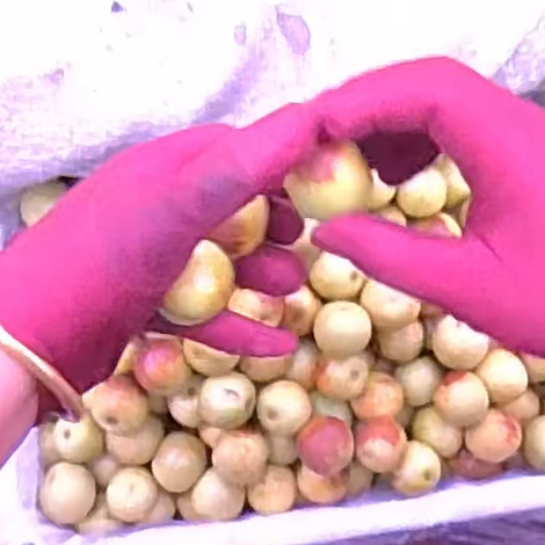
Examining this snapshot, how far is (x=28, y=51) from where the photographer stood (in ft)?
1.187

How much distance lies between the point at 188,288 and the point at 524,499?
10.81 inches

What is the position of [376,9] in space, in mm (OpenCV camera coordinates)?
(54, -137, 398)

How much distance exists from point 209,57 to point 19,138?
3.96 inches

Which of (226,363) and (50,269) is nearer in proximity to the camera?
(50,269)

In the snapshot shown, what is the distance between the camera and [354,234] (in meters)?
0.269

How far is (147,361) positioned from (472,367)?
0.188 m

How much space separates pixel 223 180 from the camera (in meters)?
0.240

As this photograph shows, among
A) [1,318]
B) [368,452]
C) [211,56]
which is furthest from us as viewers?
[368,452]

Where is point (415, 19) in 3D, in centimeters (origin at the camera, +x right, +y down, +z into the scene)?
(7.5, -13.3, 40.0)

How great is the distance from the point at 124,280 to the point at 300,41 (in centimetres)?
20.6

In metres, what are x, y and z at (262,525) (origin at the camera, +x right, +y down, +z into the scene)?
(-0.006, 0.143, 0.444)

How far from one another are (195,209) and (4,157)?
0.564 feet

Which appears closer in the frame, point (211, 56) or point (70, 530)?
point (211, 56)

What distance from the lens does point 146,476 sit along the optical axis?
45.8 centimetres

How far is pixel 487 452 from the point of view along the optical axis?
0.452 meters

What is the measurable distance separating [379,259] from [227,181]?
6.2 centimetres

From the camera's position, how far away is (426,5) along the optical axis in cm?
40.1

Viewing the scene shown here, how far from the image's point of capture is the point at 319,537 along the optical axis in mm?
442

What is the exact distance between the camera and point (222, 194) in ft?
0.793

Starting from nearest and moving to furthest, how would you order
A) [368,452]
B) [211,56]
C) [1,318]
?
[1,318], [211,56], [368,452]

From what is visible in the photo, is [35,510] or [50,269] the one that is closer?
[50,269]

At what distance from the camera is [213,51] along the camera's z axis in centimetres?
37.6
